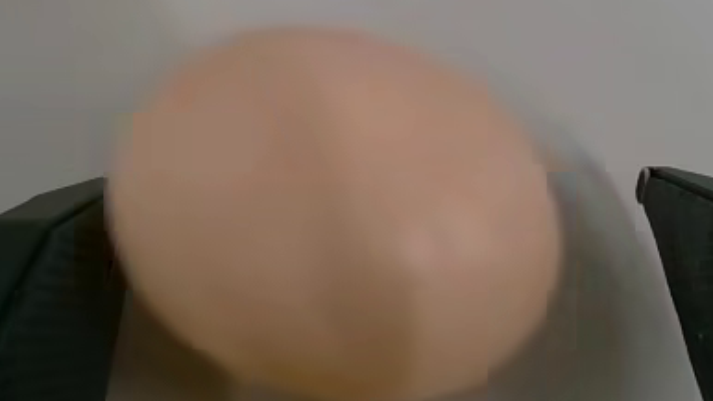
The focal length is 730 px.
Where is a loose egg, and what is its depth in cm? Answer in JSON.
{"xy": [335, 215], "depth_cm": 7.4}
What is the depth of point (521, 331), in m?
0.09
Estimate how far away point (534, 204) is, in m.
0.10
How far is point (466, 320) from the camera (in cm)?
8.1
